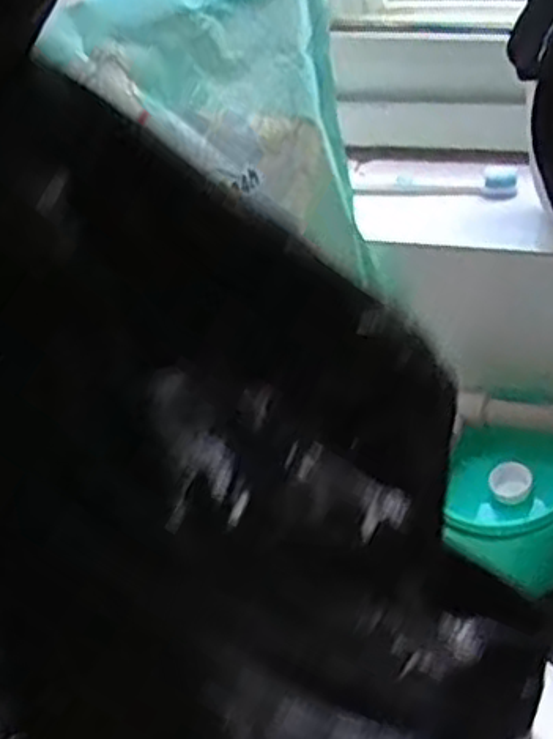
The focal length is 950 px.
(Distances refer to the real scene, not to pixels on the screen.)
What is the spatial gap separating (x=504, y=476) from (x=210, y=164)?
0.29 metres

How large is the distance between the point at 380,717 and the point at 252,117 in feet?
1.39

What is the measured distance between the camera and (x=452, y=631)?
1.140 feet

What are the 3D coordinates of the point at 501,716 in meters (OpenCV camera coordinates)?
(0.088, 0.136, 0.351)

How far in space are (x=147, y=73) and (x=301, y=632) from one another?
0.44 meters

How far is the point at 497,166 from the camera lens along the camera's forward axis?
67.6cm

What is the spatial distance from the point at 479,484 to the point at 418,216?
209 mm

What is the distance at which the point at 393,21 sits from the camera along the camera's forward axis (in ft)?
2.33

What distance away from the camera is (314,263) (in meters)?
0.27

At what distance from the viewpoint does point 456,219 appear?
0.71 metres

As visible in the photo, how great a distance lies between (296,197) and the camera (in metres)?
0.64

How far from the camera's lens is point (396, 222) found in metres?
0.73

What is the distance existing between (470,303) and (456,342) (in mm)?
41

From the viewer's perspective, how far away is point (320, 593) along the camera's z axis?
0.972ft

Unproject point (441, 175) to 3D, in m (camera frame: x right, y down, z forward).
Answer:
(0.122, -0.140, 0.699)

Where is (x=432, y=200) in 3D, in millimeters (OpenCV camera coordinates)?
(116, -122, 703)

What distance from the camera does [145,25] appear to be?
618 millimetres
